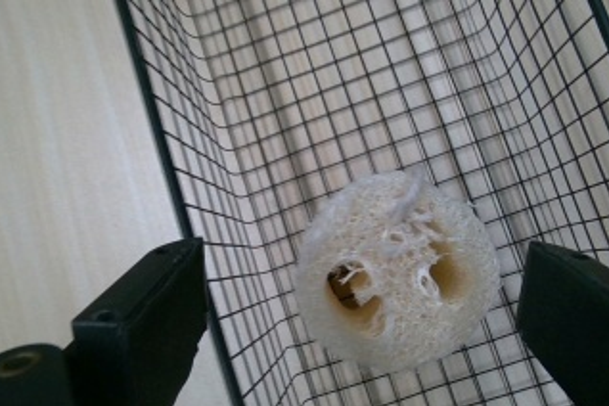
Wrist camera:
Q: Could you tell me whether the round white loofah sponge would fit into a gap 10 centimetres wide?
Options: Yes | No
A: Yes
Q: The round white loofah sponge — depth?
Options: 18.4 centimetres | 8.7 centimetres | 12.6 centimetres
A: 12.6 centimetres
